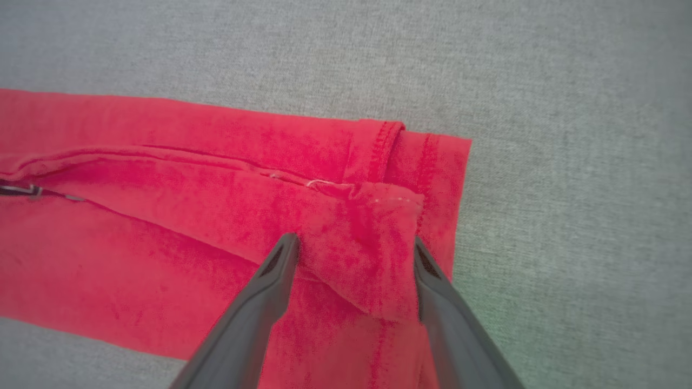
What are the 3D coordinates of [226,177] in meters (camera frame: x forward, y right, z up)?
(0.123, -0.055, 0.008)

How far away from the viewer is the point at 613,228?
4.39 inches

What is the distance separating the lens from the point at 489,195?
0.122m

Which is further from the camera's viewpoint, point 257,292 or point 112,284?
point 112,284

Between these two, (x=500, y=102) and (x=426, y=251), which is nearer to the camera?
(x=426, y=251)

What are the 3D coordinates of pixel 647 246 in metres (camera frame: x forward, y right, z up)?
(0.107, 0.127, -0.022)

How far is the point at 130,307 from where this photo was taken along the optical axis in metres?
0.129

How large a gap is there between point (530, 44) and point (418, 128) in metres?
0.078

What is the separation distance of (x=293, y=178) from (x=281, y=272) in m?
0.049

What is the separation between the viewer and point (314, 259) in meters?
0.105

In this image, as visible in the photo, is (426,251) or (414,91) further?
(414,91)

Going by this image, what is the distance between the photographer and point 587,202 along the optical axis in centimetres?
11.6

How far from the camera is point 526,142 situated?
0.125 m

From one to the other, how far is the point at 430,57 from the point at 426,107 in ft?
0.101

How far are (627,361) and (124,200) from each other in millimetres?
235

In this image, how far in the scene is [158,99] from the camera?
149mm

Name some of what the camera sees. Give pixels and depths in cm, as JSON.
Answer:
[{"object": "hem", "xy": [427, 162], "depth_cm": 11.0}]

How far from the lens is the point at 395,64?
5.66 inches
